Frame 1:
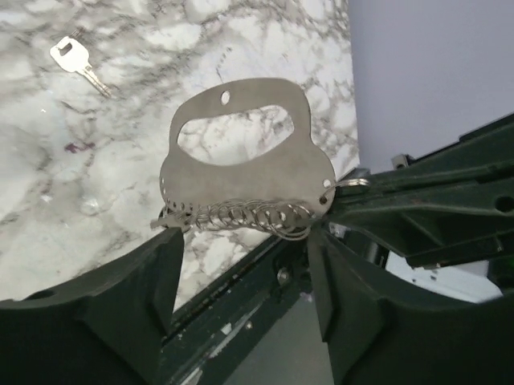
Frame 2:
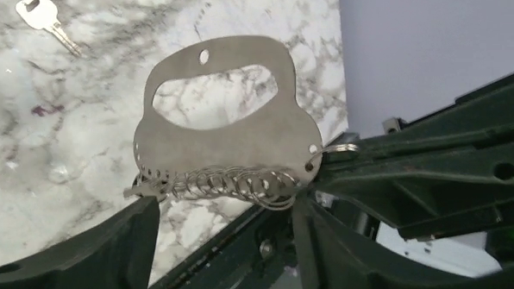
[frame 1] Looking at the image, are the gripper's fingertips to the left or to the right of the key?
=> Right.
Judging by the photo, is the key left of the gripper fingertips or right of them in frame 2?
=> Left.
